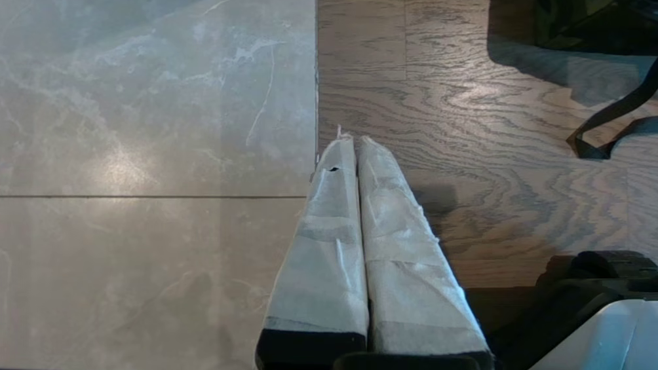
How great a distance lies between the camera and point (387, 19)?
2.003ft

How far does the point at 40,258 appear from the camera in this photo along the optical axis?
2.066ft

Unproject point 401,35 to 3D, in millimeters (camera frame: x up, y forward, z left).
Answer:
(218, 610, -106)

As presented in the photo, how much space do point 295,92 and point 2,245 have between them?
0.509 metres

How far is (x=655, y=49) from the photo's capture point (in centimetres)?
55.8

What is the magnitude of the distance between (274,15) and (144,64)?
208mm

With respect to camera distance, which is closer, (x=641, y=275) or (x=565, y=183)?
(x=641, y=275)

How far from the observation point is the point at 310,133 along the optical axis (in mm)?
614

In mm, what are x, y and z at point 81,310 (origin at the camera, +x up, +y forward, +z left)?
(-187, 625, 369)

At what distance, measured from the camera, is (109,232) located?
620 mm

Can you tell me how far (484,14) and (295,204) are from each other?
38.5cm

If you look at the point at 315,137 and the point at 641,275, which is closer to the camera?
the point at 641,275

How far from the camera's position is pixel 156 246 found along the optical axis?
616 millimetres

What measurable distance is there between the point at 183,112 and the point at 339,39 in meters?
0.254

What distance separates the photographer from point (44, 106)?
62.7 centimetres

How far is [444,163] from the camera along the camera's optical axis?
610 millimetres

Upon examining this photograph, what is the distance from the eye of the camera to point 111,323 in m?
0.621

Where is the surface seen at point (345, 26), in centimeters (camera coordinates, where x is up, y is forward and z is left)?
(23.2, 61.3, -2.6)

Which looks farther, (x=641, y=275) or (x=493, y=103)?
(x=493, y=103)

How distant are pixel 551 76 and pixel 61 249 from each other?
762 millimetres

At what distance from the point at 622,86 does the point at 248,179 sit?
54.6 cm
